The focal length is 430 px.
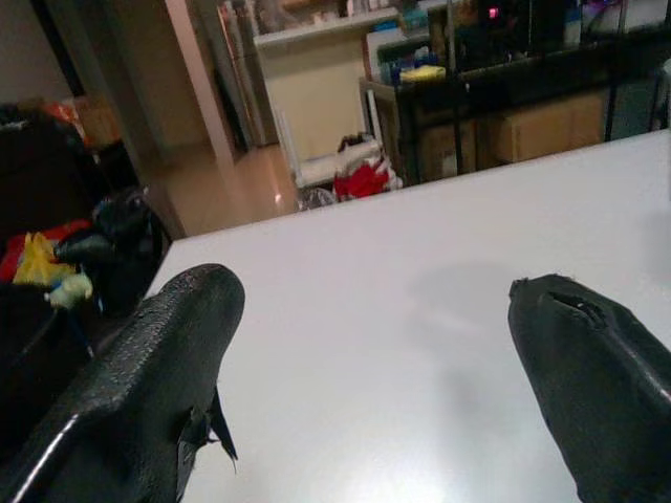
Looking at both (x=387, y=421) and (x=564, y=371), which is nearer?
(x=564, y=371)

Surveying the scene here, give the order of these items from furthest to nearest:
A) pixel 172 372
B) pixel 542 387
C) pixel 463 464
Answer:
pixel 463 464 > pixel 542 387 > pixel 172 372

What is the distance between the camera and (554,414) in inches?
3.28

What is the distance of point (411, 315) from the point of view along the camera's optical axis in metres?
0.359

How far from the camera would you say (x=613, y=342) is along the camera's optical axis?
0.069 m

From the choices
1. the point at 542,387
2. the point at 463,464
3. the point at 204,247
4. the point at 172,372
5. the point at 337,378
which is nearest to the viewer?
the point at 172,372

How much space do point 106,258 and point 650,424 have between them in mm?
1188

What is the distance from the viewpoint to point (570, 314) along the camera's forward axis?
0.077 meters

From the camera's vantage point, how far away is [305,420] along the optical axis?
0.932 feet

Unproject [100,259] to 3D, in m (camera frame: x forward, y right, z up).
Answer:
(1.066, -0.596, -0.014)

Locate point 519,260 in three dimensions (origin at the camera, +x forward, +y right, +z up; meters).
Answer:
(0.400, 0.170, -0.006)

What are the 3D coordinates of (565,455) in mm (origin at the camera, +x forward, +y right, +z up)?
(81, 43, -38)

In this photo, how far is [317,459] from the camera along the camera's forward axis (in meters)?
0.257

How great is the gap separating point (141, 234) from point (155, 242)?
52mm

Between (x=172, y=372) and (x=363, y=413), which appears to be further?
(x=363, y=413)

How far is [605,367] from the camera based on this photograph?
71mm

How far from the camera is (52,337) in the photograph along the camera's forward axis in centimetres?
100.7

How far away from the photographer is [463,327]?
333 mm

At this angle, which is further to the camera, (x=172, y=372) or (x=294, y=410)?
(x=294, y=410)

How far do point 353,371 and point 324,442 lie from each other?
0.203 feet

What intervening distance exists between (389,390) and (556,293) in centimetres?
22.9

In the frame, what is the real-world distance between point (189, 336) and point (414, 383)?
246 mm

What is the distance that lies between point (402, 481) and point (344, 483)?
0.106ft
